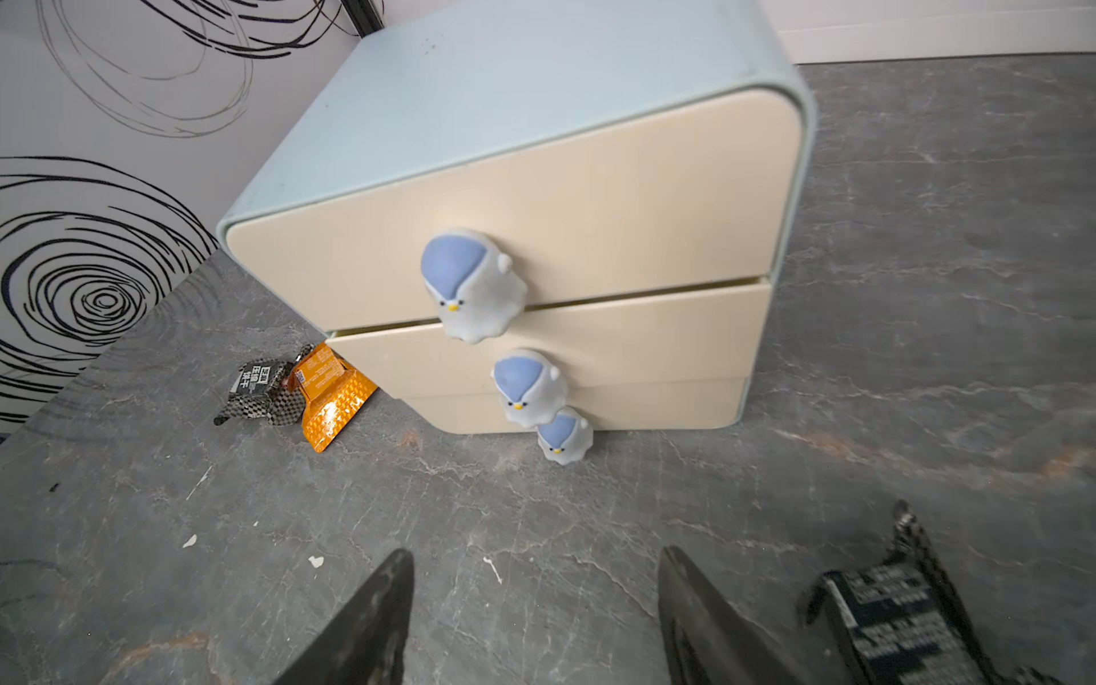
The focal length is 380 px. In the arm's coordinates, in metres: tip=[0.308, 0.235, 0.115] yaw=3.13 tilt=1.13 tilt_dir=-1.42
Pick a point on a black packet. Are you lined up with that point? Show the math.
Black packet: at (896, 612)
Spot straight below the gripper: (614, 600)
Error right in the image ~ 0.101 m
Error up in the image ~ -0.006 m
Image right, in the arm's axes = (cos(yaw), sin(yaw)) = (cos(3.13), sin(3.13)) = (-1.000, 0.012)
Image up, in the arm's axes = (-sin(yaw), cos(yaw)) = (-0.012, -1.000)
Move = error right * image right + error up * image up = 0.101 * (-1.000, 0.012) + (-0.006) * (-0.012, -1.000) = (-0.101, 0.007) m
New position = tip + move = (0.308, 0.235) + (-0.101, 0.007) = (0.207, 0.242) m
Distance to move = sqrt((-0.101)**2 + 0.007**2) = 0.101 m
Lined up (within 0.02 m)? 0.101 >= 0.02, so no
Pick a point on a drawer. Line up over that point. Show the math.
Drawer: at (641, 205)
Spot straight below the gripper: (614, 600)
Error right in the image ~ 0.040 m
Error up in the image ~ 0.068 m
Image right, in the arm's axes = (cos(yaw), sin(yaw)) = (cos(3.13), sin(3.13)) = (-1.000, 0.012)
Image up, in the arm's axes = (-sin(yaw), cos(yaw)) = (-0.012, -1.000)
Move = error right * image right + error up * image up = 0.040 * (-1.000, 0.012) + 0.068 * (-0.012, -1.000) = (-0.041, -0.068) m
New position = tip + move = (0.308, 0.235) + (-0.041, -0.068) = (0.267, 0.167) m
Distance to move = sqrt((-0.041)**2 + (-0.068)**2) = 0.079 m
Lined up to begin with (within 0.02 m)? 0.079 >= 0.02, so no
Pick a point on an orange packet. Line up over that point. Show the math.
Orange packet: at (333, 383)
Spot straight below the gripper: (614, 600)
Error right in the image ~ -0.192 m
Error up in the image ~ 0.130 m
Image right, in the arm's axes = (cos(yaw), sin(yaw)) = (cos(3.13), sin(3.13)) = (-1.000, 0.012)
Image up, in the arm's axes = (-sin(yaw), cos(yaw)) = (-0.012, -1.000)
Move = error right * image right + error up * image up = -0.192 * (-1.000, 0.012) + 0.130 * (-0.012, -1.000) = (0.190, -0.132) m
New position = tip + move = (0.308, 0.235) + (0.190, -0.132) = (0.498, 0.103) m
Distance to move = sqrt(0.190**2 + (-0.132)**2) = 0.231 m
Lined up to begin with (within 0.02 m)? 0.231 >= 0.02, so no
